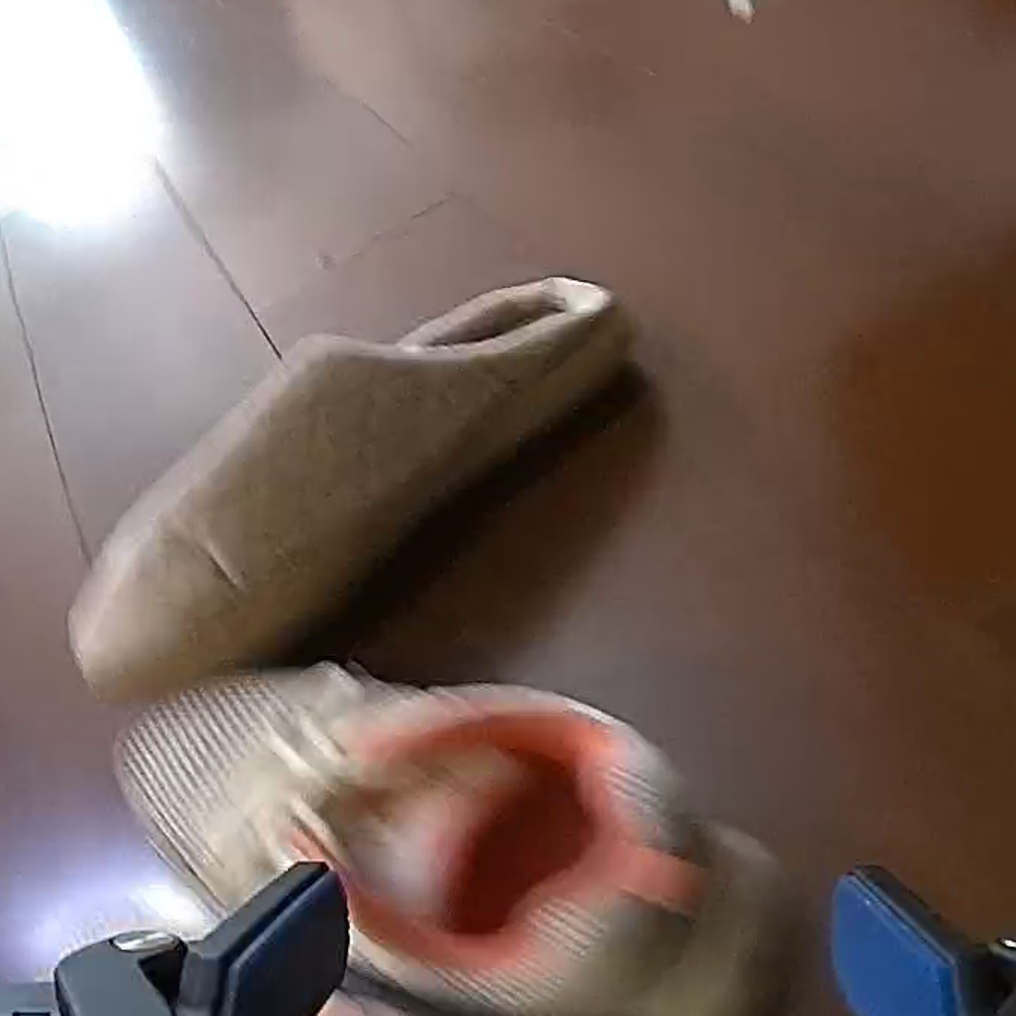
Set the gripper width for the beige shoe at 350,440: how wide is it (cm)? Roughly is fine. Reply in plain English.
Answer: From the image, the width of the beige shoe at 350,440 is estimated at 8 cm.
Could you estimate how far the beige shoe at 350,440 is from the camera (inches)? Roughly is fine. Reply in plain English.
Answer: The depth of the beige shoe at 350,440 is 17 in.
